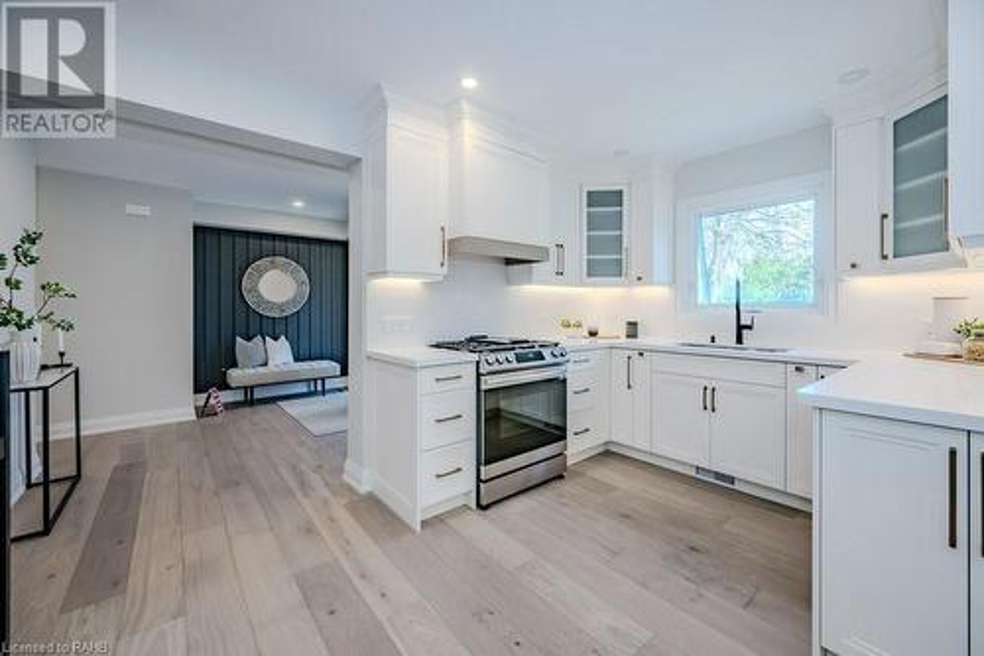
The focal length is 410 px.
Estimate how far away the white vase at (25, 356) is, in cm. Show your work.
Opposite edges: (24, 330), (26, 381)
Real size ≈ 28.5 cm
Size in the image = √((26 - 24)² + (381 - 330)²) = 51 px
Distance = focal length · real size / size in the image = 410 · 28.5 / 51 = 229.1 cm
